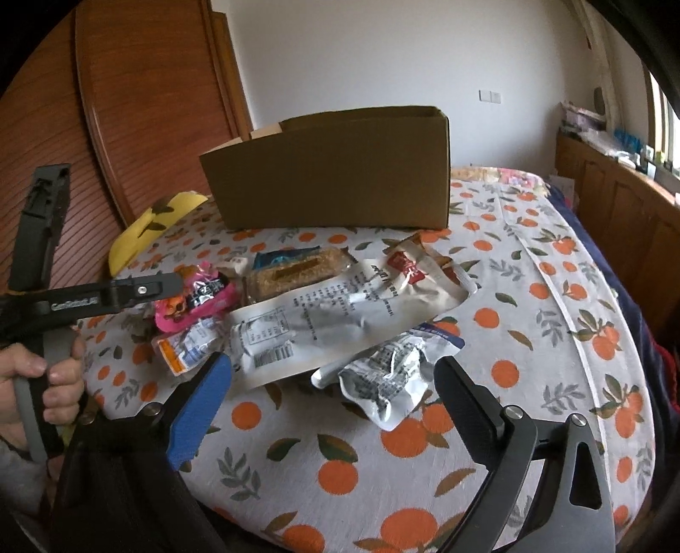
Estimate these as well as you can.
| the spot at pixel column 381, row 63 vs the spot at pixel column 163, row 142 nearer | the spot at pixel column 163, row 142 |
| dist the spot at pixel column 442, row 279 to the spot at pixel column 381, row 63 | 1998 mm |
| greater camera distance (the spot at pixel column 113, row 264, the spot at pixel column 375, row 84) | the spot at pixel column 375, row 84 |
